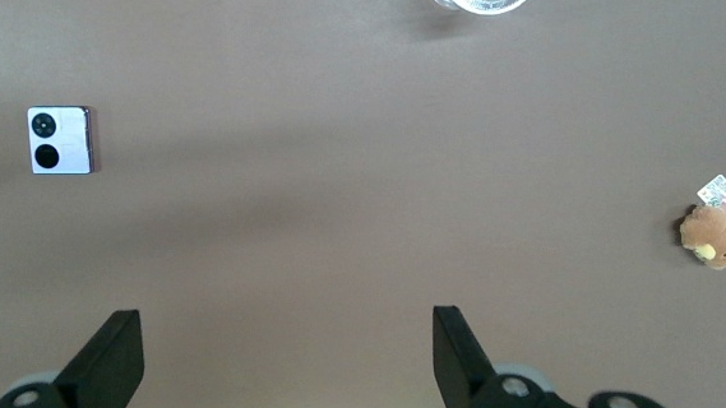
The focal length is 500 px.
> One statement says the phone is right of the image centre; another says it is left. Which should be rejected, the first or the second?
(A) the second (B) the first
B
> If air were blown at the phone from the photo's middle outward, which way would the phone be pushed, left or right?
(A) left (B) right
A
